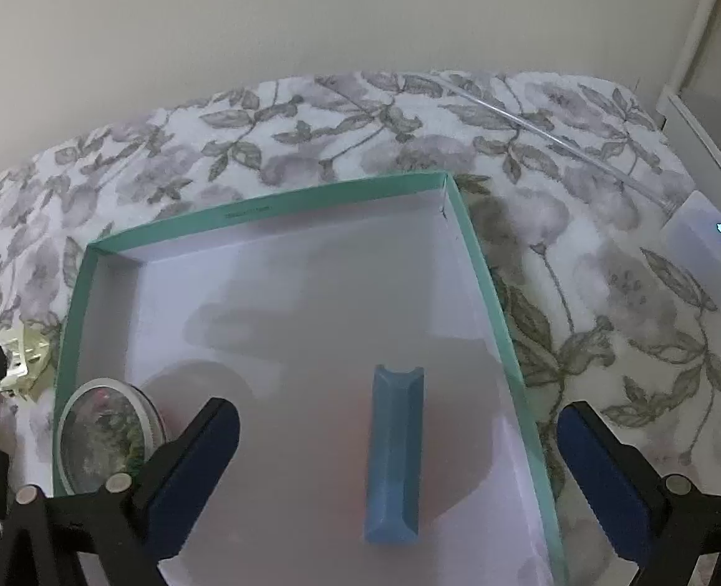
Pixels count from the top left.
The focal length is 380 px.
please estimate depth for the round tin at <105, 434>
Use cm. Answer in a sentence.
In camera coordinates, the round tin at <105, 434> has a depth of 14.6 cm.
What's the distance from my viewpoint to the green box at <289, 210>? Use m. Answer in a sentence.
In this image, the depth of the green box at <289, 210> is roughly 0.210 m.
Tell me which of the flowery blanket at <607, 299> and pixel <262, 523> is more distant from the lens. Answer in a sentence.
Comparing pixel <262, 523> and the flowery blanket at <607, 299>, the more distant object is the flowery blanket at <607, 299>.
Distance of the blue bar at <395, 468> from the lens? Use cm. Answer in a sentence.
From where the picture was taken, the blue bar at <395, 468> is about 11.9 cm away.
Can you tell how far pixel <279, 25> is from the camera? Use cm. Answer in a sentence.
Looking through the camera, pixel <279, 25> is about 28.5 cm away.
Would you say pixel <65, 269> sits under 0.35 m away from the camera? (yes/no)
Yes.
